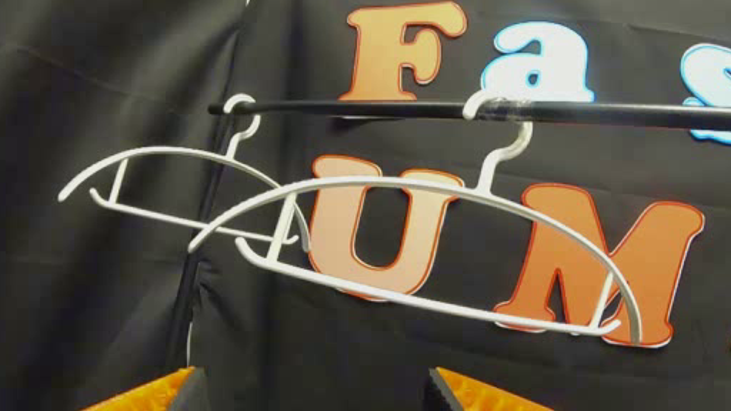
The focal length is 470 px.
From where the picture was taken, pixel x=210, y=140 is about 39.4 in away.
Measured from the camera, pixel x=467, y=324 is 32.4 in away.
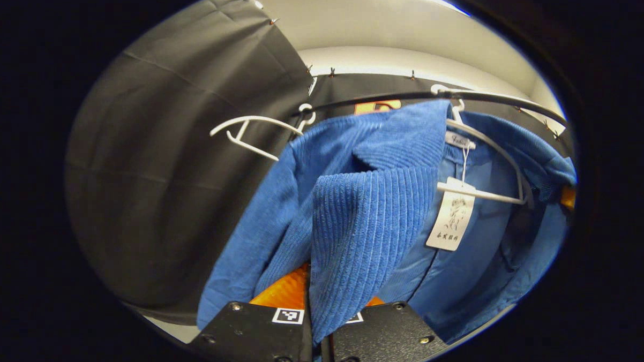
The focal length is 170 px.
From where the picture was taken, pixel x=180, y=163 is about 16.7 in away.
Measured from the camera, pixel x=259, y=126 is 27.7 in away.
